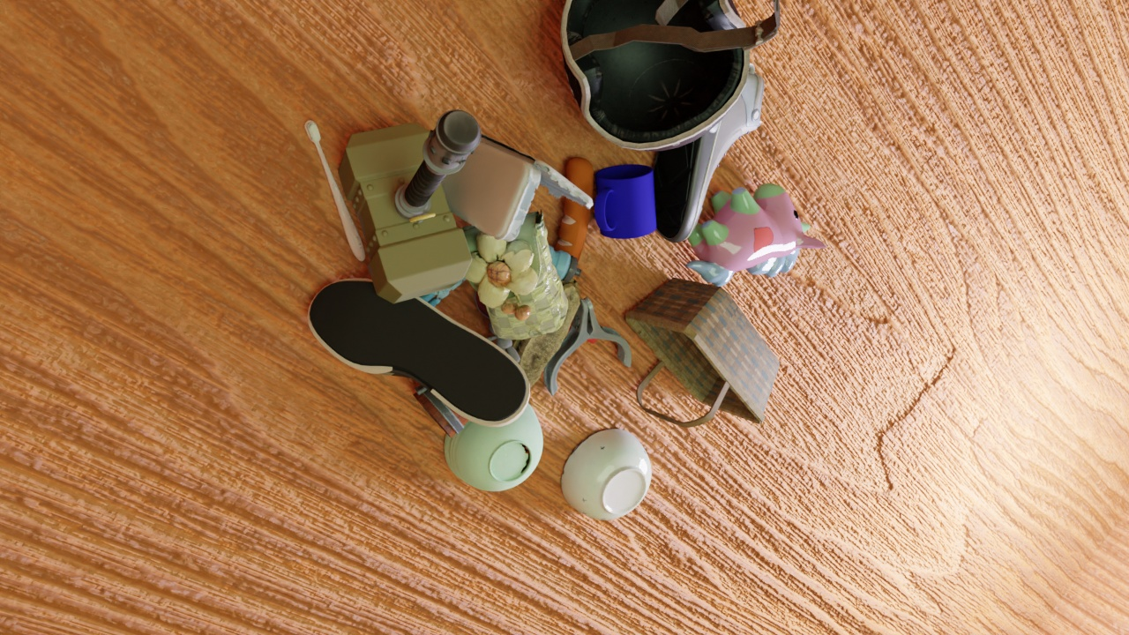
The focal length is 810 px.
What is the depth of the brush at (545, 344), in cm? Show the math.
Edges: (576, 283), (522, 371)
Real span across the view ~ 14.7 cm
Span in the image = sqrt((576 - 522)**2 + (371 - 283)**2) = 103 px
Depth = focal length * real span / span in the image = 810 * 14.7 / 103 = 115.6 cm
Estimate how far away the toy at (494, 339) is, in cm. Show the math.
Edges: (476, 305), (520, 359)
Real span across the view ~ 9.6 cm
Span in the image = sqrt((520 - 476)**2 + (359 - 305)**2) = 70 px
Depth = focal length * real span / span in the image = 810 * 9.6 / 70 = 111.1 cm
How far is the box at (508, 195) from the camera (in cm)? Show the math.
Edges: (481, 136), (589, 208)
Real span across the view ~ 15.4 cm
Span in the image = sqrt((589 - 481)**2 + (208 - 136)**2) = 130 px
Depth = focal length * real span / span in the image = 810 * 15.4 / 130 = 96.0 cm
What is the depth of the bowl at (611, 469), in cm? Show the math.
Edges: (605, 429), (605, 520)
Real span across the view ~ 14.6 cm
Span in the image = 520 - 429 = 91 px
Depth = focal length * real span / span in the image = 810 * 14.6 / 91 = 130.0 cm
